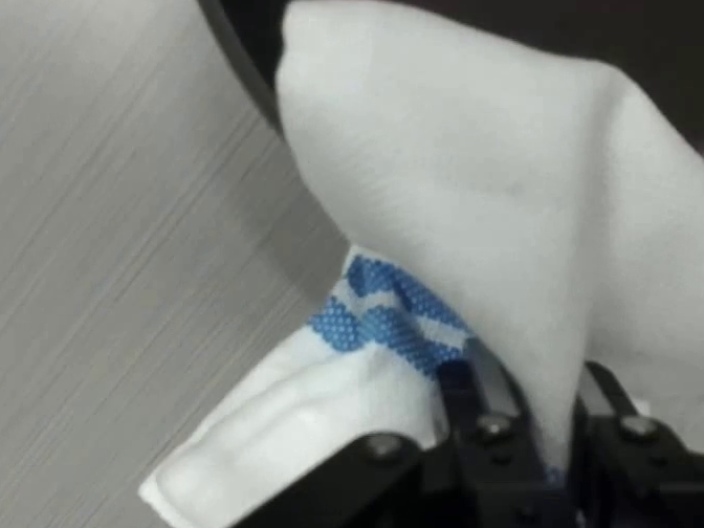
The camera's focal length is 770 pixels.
What's the distance from my viewpoint to the dish cloth at (x=459, y=139)? Reply in plain English.
Answer:
15.0 cm.
What's the distance from my viewpoint to pixel (x=51, y=124)? Reply in plain English.
Answer:
Maybe 31.0 cm.
Report the depth value at pixel (x=301, y=440). Reply in plain English.
Answer:
About 18.0 cm.
I'm wondering how far pixel (x=593, y=5) is from the dish cloth at (x=459, y=139). Reply in plain English.
Answer:
Estimated: 16.7 cm.
Distance of pixel (x=18, y=435) from the lens? Reply in plain English.
Answer:
It's roughly 34.4 cm from the lens.
Is it pixel (x=128, y=326) or pixel (x=631, y=445) that's closer to the camera? Reply in plain English.
Answer:
The closer one is pixel (x=631, y=445).
Out of pixel (x=628, y=299) and pixel (x=593, y=5), which is closer in? Reply in plain English.
Answer:
Pixel (x=628, y=299), I think.
